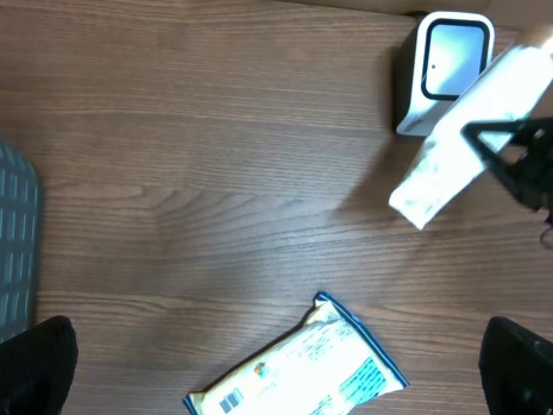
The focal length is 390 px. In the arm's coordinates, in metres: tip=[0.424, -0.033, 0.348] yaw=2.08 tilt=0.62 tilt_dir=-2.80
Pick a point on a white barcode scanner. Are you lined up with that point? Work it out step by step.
White barcode scanner: pixel (445, 51)
Going straight down, the gripper lands at: (232, 277)
Gap right in the picture ~ 0.220 m
Gap up in the picture ~ 0.246 m
Picture right, in the arm's axes = (cos(yaw), sin(yaw)) = (cos(2.08), sin(2.08)) = (-0.487, 0.873)
Picture up, in the arm's axes = (-sin(yaw), cos(yaw)) = (-0.873, -0.487)
Move = gap right * picture right + gap up * picture up = 0.220 * (-0.487, 0.873) + 0.246 * (-0.873, -0.487) = (-0.322, 0.072) m
Target = tip + move = (0.424, -0.033) + (-0.322, 0.072) = (0.102, 0.039) m
Distance to move = sqrt((-0.322)**2 + 0.072**2) = 0.330 m
Lined up (within 0.02 m)? 0.330 >= 0.02, so no
